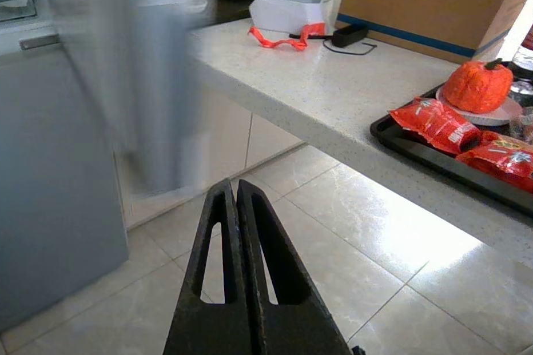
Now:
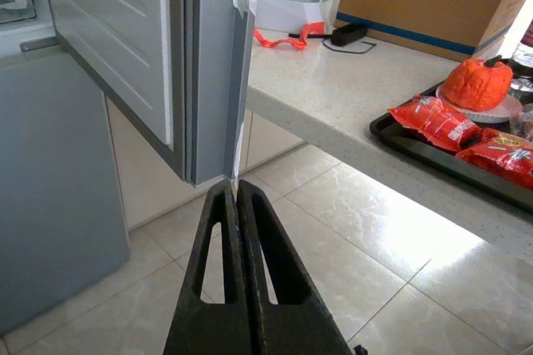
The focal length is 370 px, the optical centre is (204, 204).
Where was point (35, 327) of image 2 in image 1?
[32, 326]
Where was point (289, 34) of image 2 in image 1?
[290, 35]
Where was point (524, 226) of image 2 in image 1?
[523, 229]
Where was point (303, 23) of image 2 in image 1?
[304, 23]
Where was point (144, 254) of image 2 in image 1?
[143, 253]
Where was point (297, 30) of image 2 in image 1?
[298, 31]
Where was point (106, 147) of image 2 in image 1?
[105, 146]
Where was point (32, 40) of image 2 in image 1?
[32, 38]
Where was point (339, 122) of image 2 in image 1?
[339, 123]
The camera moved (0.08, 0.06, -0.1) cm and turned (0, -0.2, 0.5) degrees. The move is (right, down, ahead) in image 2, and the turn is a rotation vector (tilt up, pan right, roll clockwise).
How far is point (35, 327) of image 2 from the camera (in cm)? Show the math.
Same point in image 1: (32, 326)
Lens distortion: small
Without the rotation = (32, 326) rotated by (0, 0.2, -0.5) degrees = (35, 327)
Shift in x = 35 − 35 = 0 px, too small to triangulate
Estimated depth ≈ 110.9 cm
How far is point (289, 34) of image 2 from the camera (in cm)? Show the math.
Same point in image 1: (290, 35)
Lens distortion: small
Without the rotation = (290, 35) rotated by (0, 0.2, -0.5) degrees = (290, 34)
Shift in x = 290 − 289 = 1 px, too small to triangulate
Estimated depth ≈ 70.2 cm
